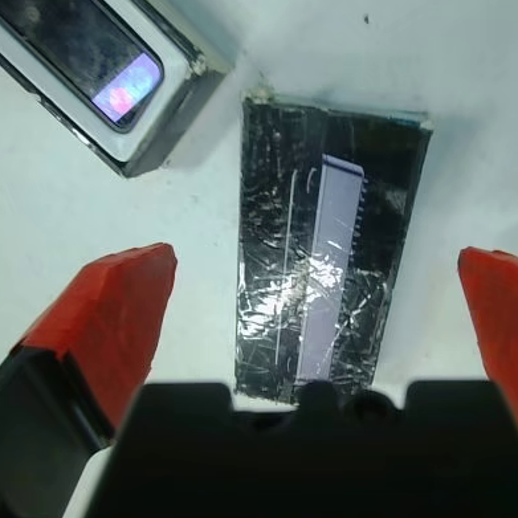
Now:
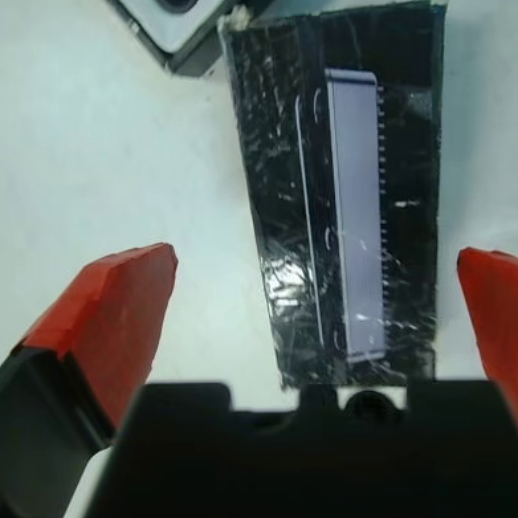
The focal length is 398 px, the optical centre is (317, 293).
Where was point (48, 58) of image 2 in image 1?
[44, 160]
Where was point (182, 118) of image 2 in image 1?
[151, 198]
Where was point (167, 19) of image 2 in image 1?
[117, 138]
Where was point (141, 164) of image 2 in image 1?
[125, 236]
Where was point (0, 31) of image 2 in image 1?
[6, 141]
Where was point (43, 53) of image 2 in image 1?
[40, 156]
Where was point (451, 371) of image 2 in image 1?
hidden
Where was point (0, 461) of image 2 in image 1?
on the gripper
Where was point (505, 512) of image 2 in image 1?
on the gripper
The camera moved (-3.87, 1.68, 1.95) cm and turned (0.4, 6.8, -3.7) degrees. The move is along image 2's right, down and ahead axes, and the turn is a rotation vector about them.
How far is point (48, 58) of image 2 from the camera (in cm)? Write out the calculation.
Match in image 1: (44, 160)
Lens distortion: small
With the camera's turn undone = (44, 160) rotated by (-0.4, -6.8, 3.7) degrees = (-21, 130)
Disparity in y = 130 − 58 = 72 px
Pixels from centre = 130 − 293 = -163 px
Depth = (focal length × move down − pixels from centre × move ahead) ÷ disparity = (398 × 1.68 − (-163) × 1.95) ÷ 72 = (668.64 − (-317.85)) ÷ 72 = 986.49 ÷ 72 = 13.7 cm
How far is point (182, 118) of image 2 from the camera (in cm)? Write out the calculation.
Match in image 1: (151, 198)
Lens distortion: small
With the camera's turn undone = (151, 198) rotated by (-0.4, -6.8, 3.7) degrees = (100, 183)
Disparity in x = 100 − 182 = -82 px
Pixels from centre = 100 − 317 = -217 px
Depth = (focal length × move right − pixels from centre × move ahead) ÷ disparity = (398 × (-3.87) − (-217) × 1.95) ÷ (-82) = (-1540.26 − (-423.15)) ÷ (-82) = -1117.11 ÷ (-82) = 13.6 cm
